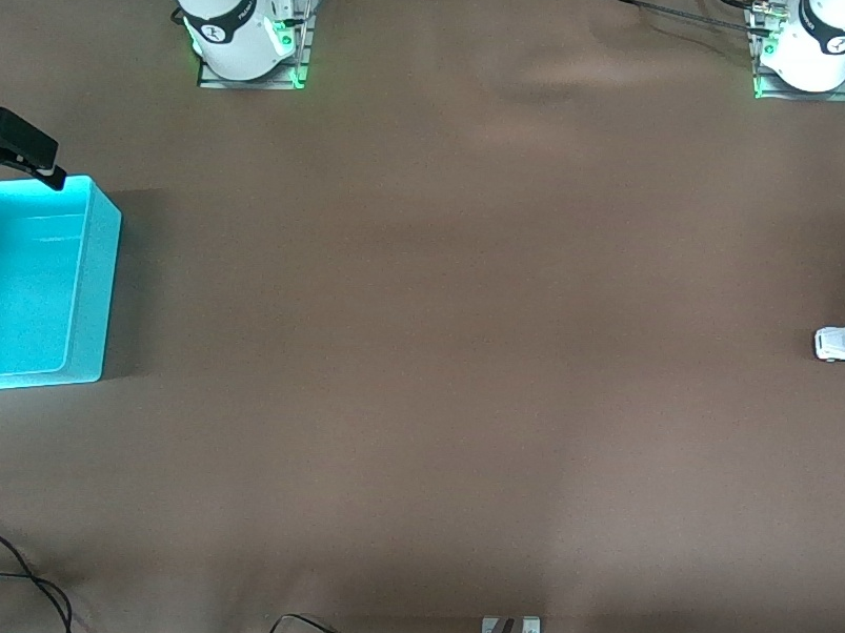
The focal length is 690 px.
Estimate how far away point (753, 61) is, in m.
1.266
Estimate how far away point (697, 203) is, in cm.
117.0
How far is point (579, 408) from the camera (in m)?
1.063
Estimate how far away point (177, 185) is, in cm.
118.8
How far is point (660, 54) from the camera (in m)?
1.249
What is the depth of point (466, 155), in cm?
120.5
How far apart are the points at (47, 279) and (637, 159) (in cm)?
100.5
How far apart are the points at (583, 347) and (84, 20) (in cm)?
113.1
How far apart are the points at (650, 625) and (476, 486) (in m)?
0.314
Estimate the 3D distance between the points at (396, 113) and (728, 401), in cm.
75.8
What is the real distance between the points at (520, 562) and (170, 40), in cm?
111.7
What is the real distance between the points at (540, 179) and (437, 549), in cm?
62.8
